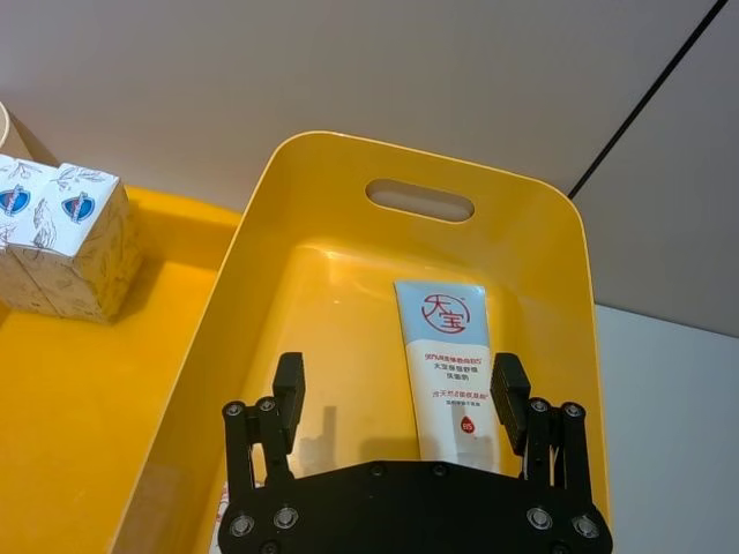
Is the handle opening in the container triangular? No, it is an elongated oval.
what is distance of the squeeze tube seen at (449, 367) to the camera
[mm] 339
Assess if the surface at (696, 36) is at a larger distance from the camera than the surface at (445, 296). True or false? False
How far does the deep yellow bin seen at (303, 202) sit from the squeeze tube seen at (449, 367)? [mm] 165
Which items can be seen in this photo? The photo shows yellow containers, a tube with Chinese lettering, patterned boxes, part of a round object at the left edge and a black gripper.
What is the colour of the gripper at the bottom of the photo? It is black.
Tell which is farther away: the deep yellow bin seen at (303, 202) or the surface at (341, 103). deep yellow bin seen at (303, 202)
